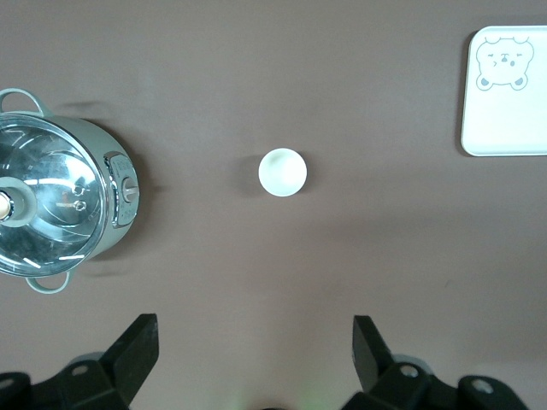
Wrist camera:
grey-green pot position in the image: (60,213)
